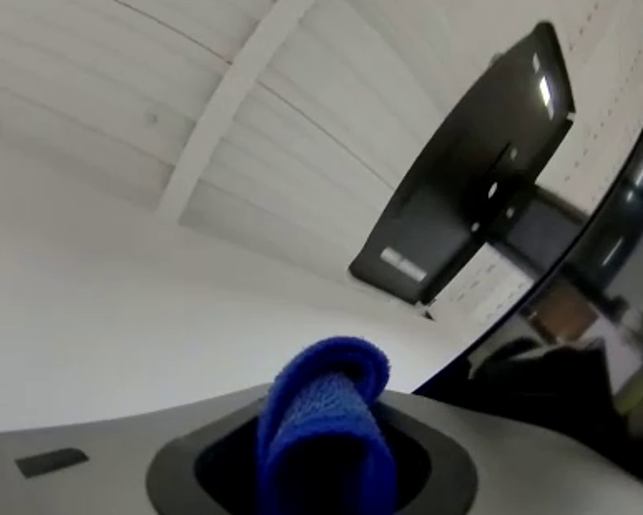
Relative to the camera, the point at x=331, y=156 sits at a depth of 1.21m.
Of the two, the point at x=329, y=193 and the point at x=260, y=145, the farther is the point at x=329, y=193.
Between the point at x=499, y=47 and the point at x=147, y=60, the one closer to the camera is the point at x=147, y=60.
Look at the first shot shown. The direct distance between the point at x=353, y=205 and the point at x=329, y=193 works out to 0.18m.
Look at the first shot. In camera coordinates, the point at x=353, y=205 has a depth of 1.44m.
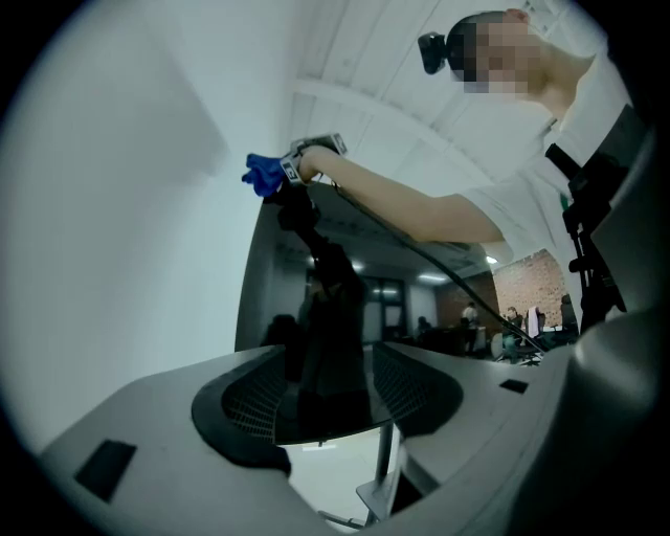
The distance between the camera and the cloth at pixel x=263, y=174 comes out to 0.35m.
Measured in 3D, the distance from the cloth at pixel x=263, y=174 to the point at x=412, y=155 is 1.74m.
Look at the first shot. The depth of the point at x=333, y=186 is 1.32m.
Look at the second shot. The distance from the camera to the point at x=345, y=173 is 0.29m.
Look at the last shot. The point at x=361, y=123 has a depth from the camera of 1.11m.
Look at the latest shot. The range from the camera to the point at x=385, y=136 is 1.22m.
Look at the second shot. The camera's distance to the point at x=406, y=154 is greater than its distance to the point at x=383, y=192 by 1.10m.
